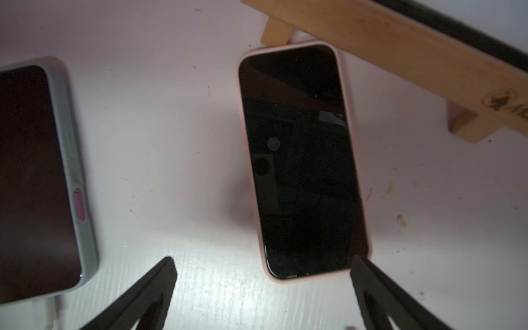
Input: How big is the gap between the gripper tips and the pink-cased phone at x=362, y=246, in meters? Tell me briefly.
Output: Straight-line range from the fingertips to the pink-cased phone at x=362, y=246: 0.078 m.
